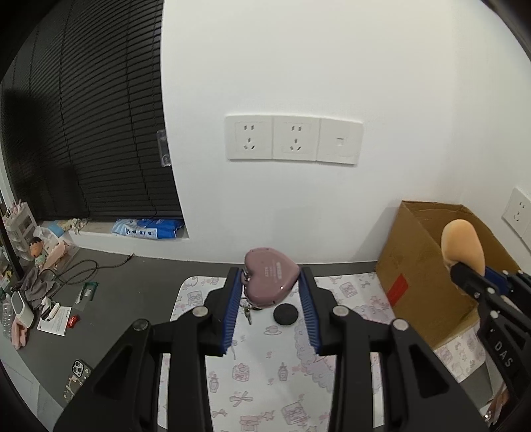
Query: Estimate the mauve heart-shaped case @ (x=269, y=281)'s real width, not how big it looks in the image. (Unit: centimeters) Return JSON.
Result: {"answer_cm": 3.0}
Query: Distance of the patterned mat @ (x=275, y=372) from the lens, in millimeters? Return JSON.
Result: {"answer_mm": 309}
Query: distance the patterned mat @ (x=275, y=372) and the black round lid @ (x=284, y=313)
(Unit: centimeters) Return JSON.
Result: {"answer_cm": 13.6}
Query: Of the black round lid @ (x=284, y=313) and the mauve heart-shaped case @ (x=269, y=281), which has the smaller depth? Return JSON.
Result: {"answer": "mauve heart-shaped case"}
